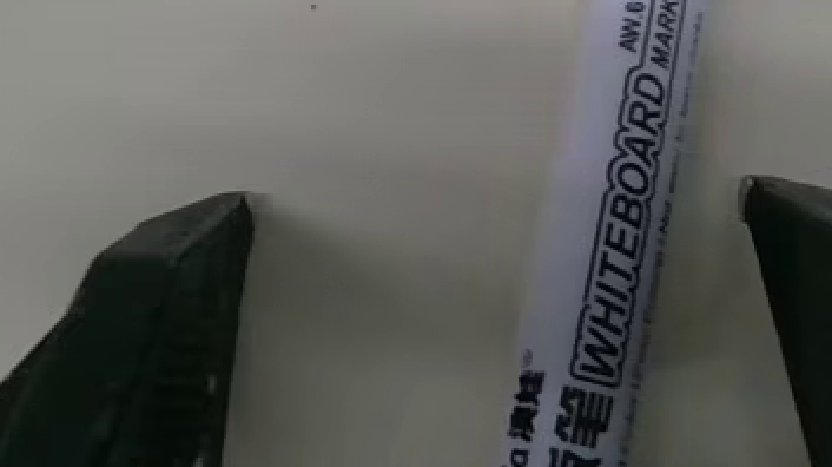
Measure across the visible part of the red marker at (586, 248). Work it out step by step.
Real size ≈ 1.3 cm
Edges: (538, 239), (655, 263)
Size in the image = √((655 - 538)² + (263 - 239)²) = 119 px
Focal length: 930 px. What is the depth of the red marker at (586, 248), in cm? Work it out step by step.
Depth = focal length × real size / size in the image = 930 × 1.3 / 119 = 10.2 cm
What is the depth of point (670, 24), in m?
0.105
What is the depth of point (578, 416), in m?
0.094
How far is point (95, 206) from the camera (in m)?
0.108
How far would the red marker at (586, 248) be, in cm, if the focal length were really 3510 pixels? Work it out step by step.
Depth = focal length × real size / size in the image = 3510 × 1.3 / 119 = 38.3 cm
